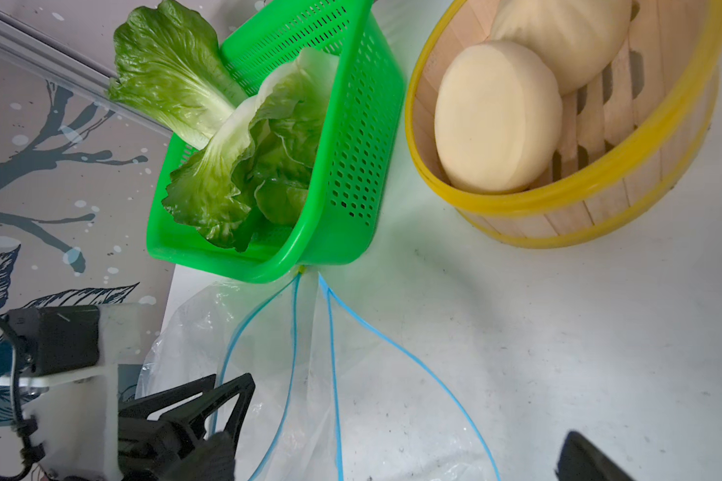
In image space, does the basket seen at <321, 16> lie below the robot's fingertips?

No.

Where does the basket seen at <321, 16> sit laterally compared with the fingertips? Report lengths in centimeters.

Estimate: 7.7 cm to the left.

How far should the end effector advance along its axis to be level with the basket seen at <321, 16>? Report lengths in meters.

Roughly 0.343 m ahead of the tips.

